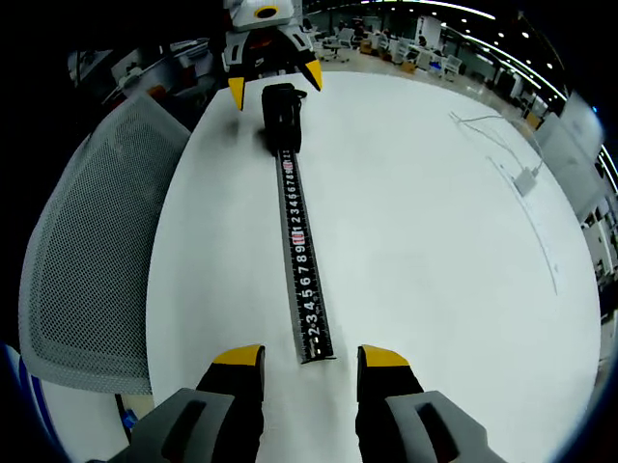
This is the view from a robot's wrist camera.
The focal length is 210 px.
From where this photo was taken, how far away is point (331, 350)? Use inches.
5.3 in
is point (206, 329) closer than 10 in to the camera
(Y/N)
Y
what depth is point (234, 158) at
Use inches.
9.7 in
